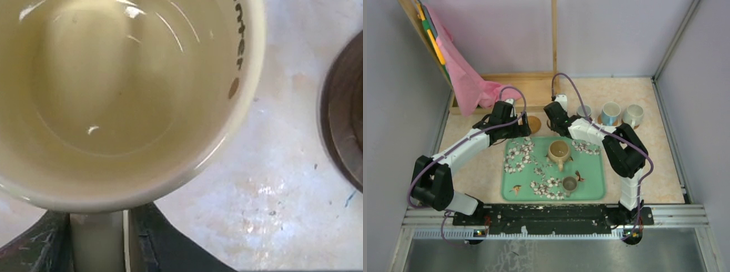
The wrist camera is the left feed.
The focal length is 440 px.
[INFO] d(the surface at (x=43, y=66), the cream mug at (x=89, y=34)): 0.02 m.
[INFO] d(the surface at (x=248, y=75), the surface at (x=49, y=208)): 0.05 m.
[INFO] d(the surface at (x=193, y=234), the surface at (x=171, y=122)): 0.08 m.
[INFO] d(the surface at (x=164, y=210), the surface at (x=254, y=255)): 0.05 m.
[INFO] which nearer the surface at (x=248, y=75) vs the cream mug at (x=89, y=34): The surface at (x=248, y=75).
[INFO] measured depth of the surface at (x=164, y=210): 0.20 m.
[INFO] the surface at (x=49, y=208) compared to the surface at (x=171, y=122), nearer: The surface at (x=49, y=208).
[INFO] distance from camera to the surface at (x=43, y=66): 0.13 m.
